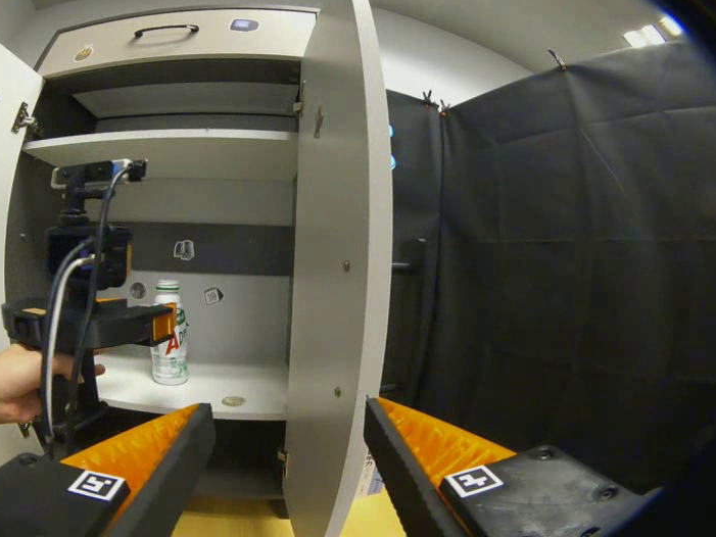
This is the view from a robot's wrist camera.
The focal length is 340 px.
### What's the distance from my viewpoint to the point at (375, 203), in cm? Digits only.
18.1

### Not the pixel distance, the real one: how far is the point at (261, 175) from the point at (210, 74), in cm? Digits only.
26.9

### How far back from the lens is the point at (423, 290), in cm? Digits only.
122.4

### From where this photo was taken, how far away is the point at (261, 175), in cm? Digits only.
64.5

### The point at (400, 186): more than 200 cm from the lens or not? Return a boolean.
false

